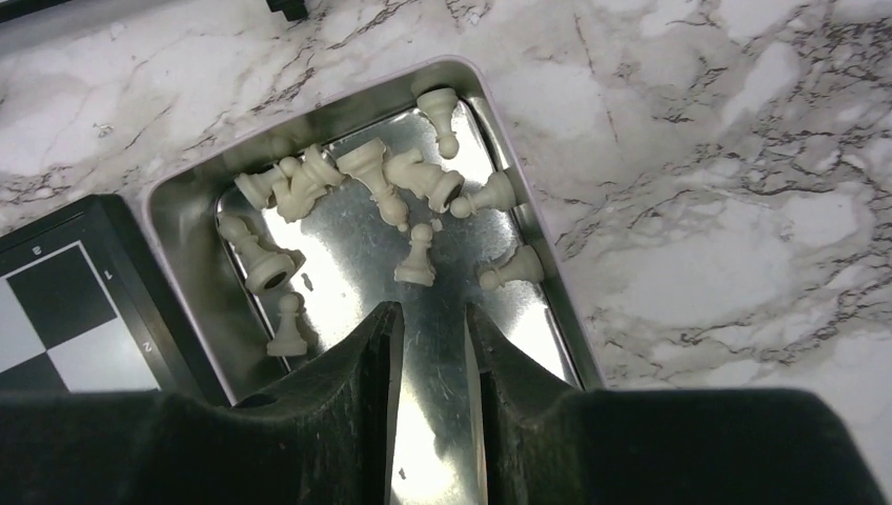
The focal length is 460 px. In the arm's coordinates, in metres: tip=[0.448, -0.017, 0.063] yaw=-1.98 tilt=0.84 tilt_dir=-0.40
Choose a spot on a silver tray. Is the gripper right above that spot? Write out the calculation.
Silver tray: at (168, 210)
Spot straight below the gripper: (437, 296)
Offset right in the picture ≈ -0.086 m
Offset up in the picture ≈ 0.035 m
Picture right, in the arm's axes = (cos(yaw), sin(yaw)) = (cos(-1.98), sin(-1.98)) = (-0.398, -0.917)
Picture up, in the arm's axes = (-sin(yaw), cos(yaw)) = (0.917, -0.398)
Move = offset right · picture right + offset up · picture up = -0.086 · (-0.398, -0.917) + 0.035 · (0.917, -0.398) = (0.066, 0.065) m
Goal = tip + move = (0.448, -0.017) + (0.066, 0.065) = (0.514, 0.048) m
Distance to move = √(0.066² + 0.065²) = 0.093 m
Lined up (within 0.02 m)? 0.093 ≥ 0.02, so no
